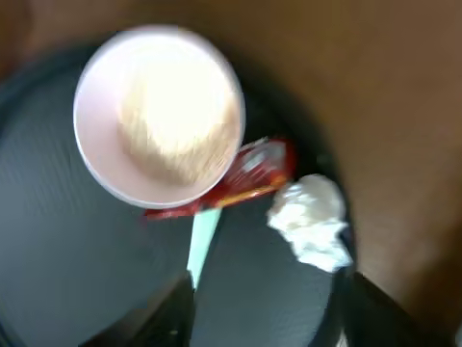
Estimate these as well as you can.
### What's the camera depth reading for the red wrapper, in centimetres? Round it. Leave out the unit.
22

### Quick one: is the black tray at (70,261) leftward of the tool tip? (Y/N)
Y

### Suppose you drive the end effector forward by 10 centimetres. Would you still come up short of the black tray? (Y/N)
Y

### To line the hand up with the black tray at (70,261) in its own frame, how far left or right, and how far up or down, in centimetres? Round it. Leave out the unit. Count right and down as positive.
(-18, 12)

